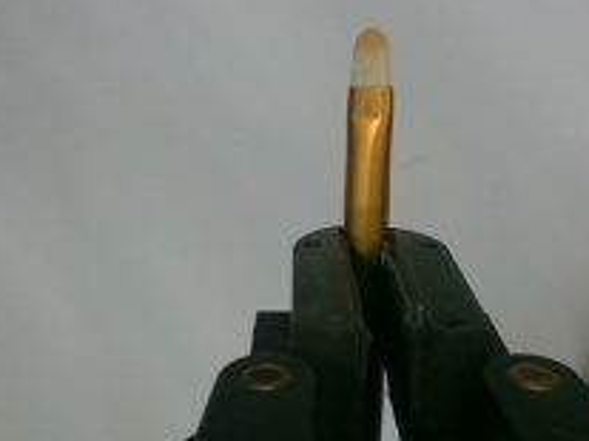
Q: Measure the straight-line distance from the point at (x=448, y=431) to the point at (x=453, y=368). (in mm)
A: 9
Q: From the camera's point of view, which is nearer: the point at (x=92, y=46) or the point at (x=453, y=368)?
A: point at (x=453, y=368)
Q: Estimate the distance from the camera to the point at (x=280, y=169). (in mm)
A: 264
